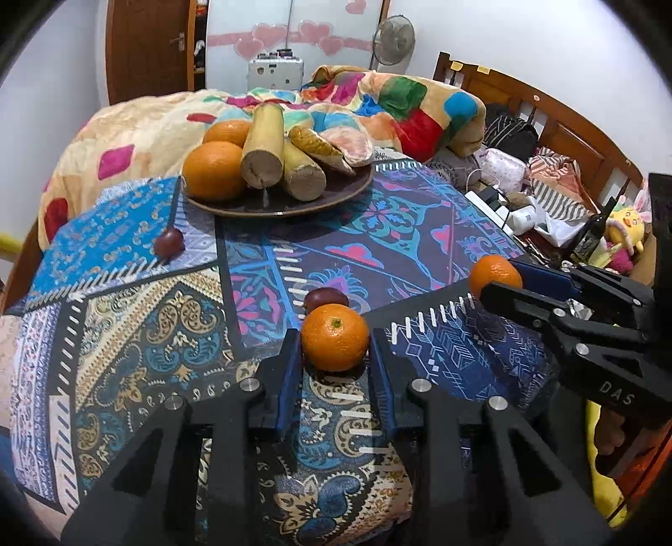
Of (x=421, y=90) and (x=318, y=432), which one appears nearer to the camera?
(x=318, y=432)

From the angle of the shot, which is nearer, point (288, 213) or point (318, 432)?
point (318, 432)

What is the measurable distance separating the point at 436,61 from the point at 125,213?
6.254 feet

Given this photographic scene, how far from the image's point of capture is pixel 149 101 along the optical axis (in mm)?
551

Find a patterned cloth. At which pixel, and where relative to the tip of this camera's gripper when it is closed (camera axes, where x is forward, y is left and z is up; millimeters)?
(379, 236), offset (74, -34, 63)

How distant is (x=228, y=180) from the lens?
186 millimetres

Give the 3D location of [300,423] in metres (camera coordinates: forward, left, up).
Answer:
(0.102, 0.017, -0.070)

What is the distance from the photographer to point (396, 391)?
0.251 feet

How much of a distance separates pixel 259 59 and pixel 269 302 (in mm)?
1776

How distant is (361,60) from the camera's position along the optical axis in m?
1.61

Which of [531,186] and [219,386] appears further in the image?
[531,186]

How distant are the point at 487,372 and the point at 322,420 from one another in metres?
0.10

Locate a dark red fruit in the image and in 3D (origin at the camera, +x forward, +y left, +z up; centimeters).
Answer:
(169, 244), at (16.2, 12.4, 1.9)

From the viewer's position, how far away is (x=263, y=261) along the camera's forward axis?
0.17 m

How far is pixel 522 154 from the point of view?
30.69 inches

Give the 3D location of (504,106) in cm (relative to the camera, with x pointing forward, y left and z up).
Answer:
(90.8, -85.7, 84.0)

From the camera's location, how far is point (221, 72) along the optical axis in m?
1.32

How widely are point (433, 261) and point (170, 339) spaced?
0.19m

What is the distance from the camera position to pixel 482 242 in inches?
8.64
